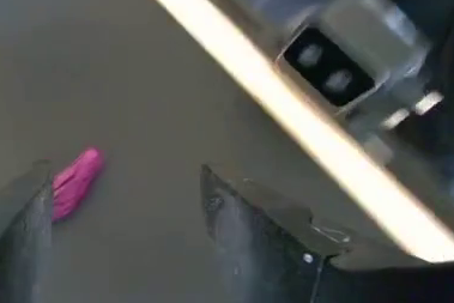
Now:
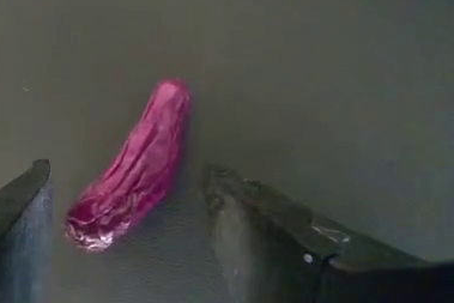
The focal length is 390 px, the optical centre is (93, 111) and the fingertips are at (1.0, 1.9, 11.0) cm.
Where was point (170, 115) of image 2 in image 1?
[85, 170]
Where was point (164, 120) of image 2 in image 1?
[78, 175]
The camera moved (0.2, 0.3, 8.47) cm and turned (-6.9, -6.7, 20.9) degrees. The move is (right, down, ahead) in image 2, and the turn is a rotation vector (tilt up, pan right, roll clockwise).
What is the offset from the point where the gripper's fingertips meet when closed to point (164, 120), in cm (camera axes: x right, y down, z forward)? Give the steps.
Same point in image 1: (78, 175)
Lens distortion: small
Corrected for the turn = (78, 175) rotated by (6.9, 6.7, -20.9) degrees = (138, 122)
Disparity in x = 138 - 164 = -26 px
Pixels from centre = 138 - 93 = 45 px
Depth = (focal length * move right - pixels from centre * move ahead) / disparity = (390 * 0.2 - 45 * 8.47) / (-26) = (78 - 381.15) / (-26) = -303.15 / (-26) = 11.7 cm
Right of the camera = (x - centre x) * depth / focal length = (164 - 93) * 11.7 / 390 = 2.1 cm
Down from the camera = (y - centre y) * depth / focal length = (120 - 111) * 11.7 / 390 = 0.3 cm
Offset = (right, down, depth) - fingertips = (2.1, 0.3, 11.7) - (1.0, 1.9, 11.0) = (1.1, -1.6, 0.7) cm
Between the fingers? maybe
